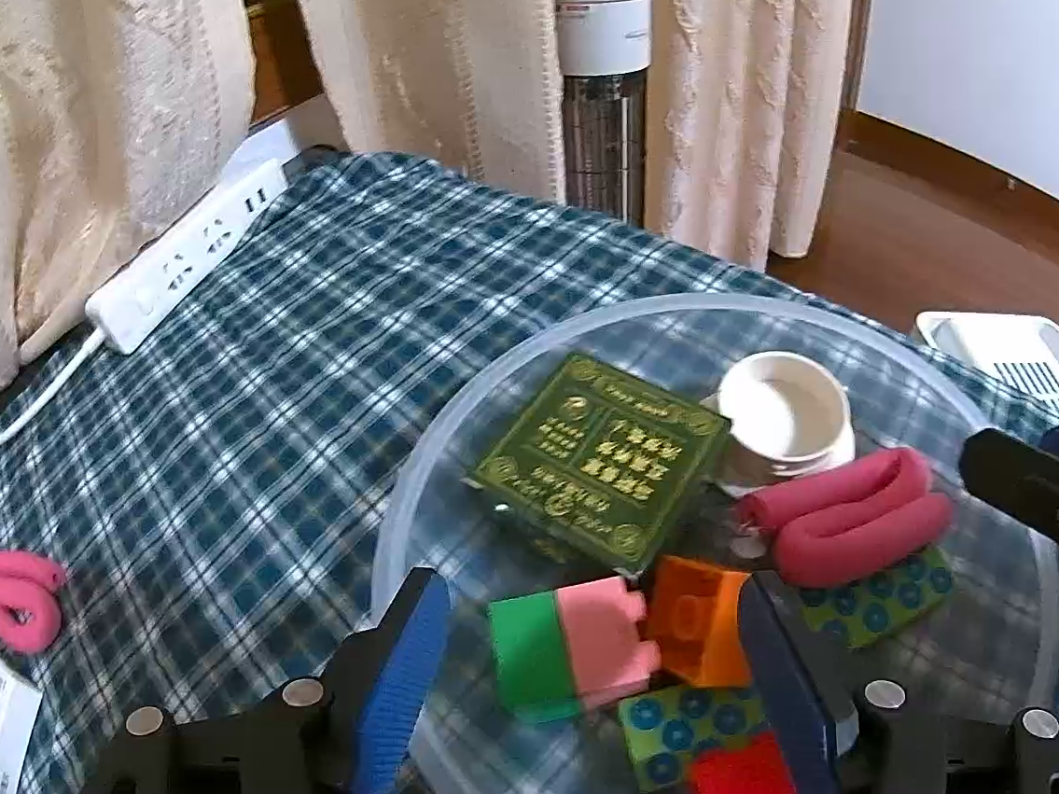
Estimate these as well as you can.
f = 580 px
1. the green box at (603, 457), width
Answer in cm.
6.3 cm
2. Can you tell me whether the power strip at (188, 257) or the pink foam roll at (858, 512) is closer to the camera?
The pink foam roll
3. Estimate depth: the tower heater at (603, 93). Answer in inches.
20.4 in
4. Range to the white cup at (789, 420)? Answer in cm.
21.5 cm
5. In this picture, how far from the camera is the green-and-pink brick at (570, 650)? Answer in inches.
5.8 in
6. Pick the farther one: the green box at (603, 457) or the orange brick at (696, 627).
The green box
